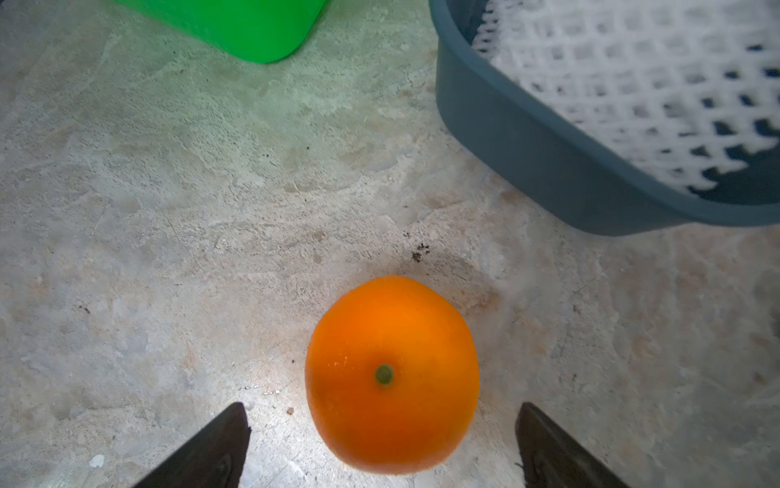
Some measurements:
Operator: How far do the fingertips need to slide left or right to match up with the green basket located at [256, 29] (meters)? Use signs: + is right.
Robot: -0.074
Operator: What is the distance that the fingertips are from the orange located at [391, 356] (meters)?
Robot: 0.018
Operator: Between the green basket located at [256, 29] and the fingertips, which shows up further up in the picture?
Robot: the green basket located at [256, 29]
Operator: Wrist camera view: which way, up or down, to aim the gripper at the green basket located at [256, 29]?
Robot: up
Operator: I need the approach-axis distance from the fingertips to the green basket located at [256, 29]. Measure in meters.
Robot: 0.138
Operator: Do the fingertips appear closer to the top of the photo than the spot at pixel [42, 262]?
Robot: no
